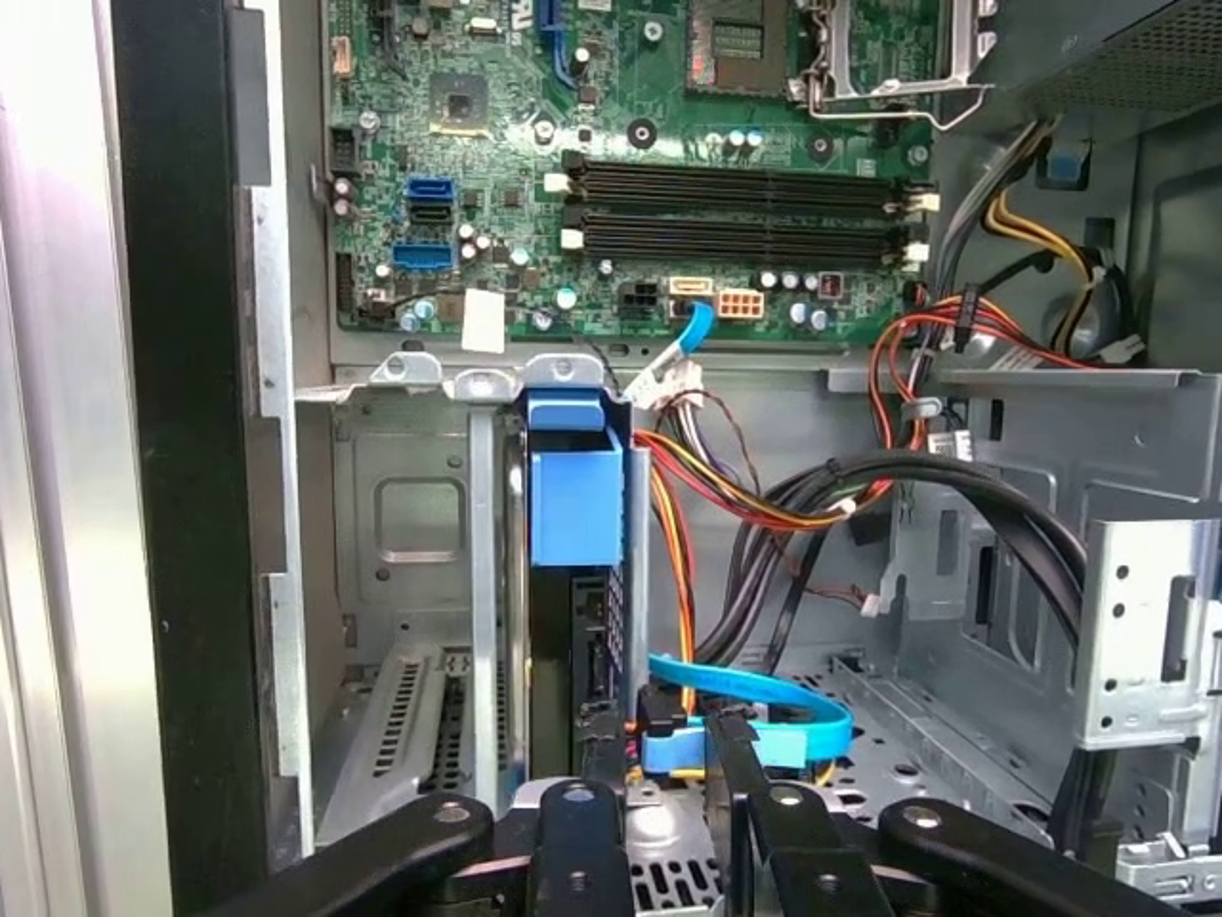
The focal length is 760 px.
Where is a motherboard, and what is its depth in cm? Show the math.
Location: (604, 163)
Opposite edges: (327, 167), (926, 174)
Size in the image = √((926 − 327)² + (174 − 167)²) = 599 px
True size ≈ 24.7 cm
Distance = focal length × true size / size in the image = 760 × 24.7 / 599 = 31.3 cm
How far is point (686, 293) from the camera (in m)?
0.309
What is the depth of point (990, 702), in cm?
28.9
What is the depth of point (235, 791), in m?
0.154
